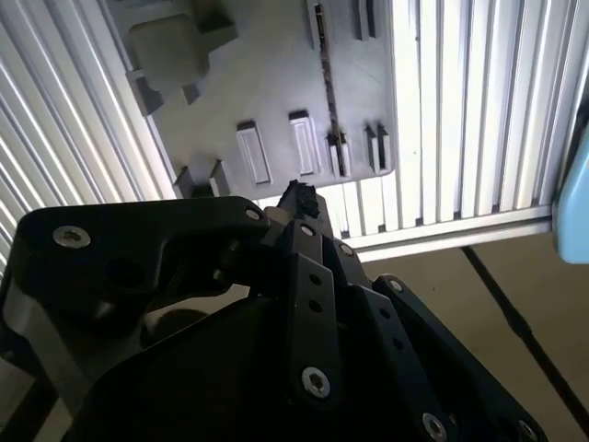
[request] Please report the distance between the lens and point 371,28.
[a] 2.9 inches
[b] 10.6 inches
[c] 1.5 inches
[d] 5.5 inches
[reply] b
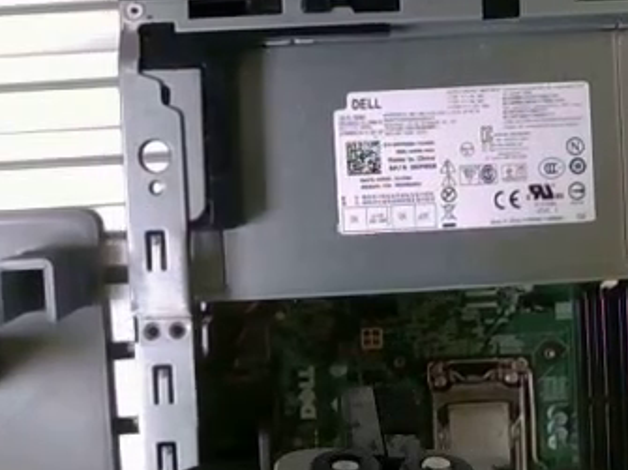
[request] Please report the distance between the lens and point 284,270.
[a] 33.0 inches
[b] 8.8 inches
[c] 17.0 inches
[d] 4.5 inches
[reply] b
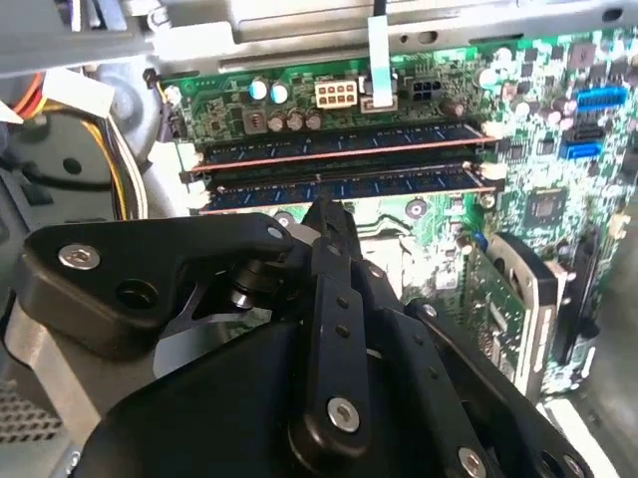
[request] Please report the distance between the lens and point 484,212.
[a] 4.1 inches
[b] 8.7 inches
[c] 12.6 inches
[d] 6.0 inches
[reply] b
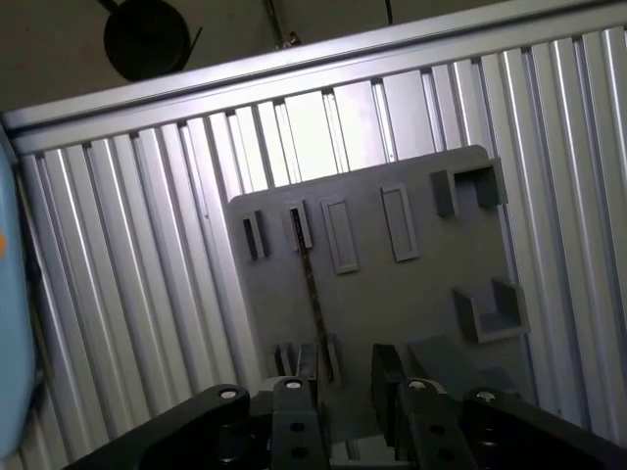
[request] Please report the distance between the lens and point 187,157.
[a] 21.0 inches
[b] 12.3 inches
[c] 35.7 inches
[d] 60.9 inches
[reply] b
